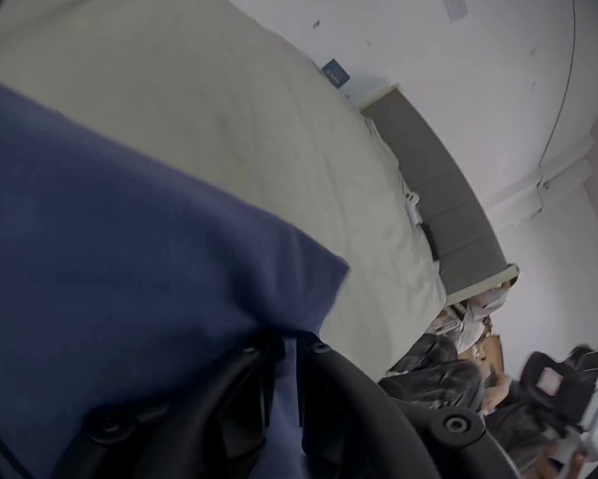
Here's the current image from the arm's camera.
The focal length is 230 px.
(1) Give the depth of pixel column 237, row 105 relative to the camera. Give it in millimetres.
Solution: 203 millimetres
(2) Along the viewing direction, how far away is pixel column 218, row 61 (millimetres)?
Solution: 211 millimetres
(3) Pixel column 447, row 141 or pixel column 357, row 110: which one is nearer the camera?
Solution: pixel column 357, row 110
(4) Check whether the distance from the camera to pixel column 240, row 293 is below 86 millimetres. Return a boolean.
Solution: false
(5) Need the farther of pixel column 390, row 255 and pixel column 165, row 95 from the camera.
Solution: pixel column 390, row 255
